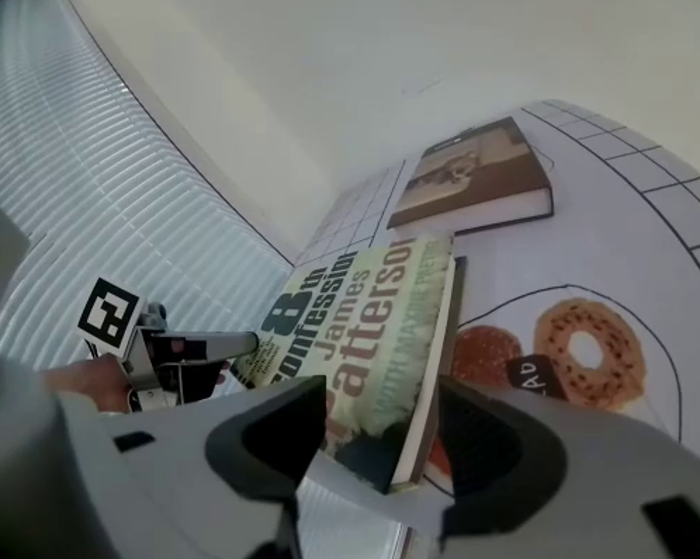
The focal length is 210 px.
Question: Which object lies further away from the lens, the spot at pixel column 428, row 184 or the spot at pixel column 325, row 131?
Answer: That's the spot at pixel column 325, row 131.

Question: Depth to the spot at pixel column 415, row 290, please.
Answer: About 5.3 inches from the camera.

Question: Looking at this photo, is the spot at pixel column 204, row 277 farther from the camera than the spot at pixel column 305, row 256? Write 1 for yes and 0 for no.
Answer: 0

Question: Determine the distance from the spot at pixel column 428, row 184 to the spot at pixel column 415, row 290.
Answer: It's about 6.5 inches.

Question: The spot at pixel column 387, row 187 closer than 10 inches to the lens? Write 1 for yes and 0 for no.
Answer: 0

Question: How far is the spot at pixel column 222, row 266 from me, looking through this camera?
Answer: Approximately 15.5 inches.

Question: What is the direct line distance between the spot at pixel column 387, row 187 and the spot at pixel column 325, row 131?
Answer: That's roughly 10.5 inches.

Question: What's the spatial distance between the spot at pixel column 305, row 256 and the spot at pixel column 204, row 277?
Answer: Close to 7.9 inches.

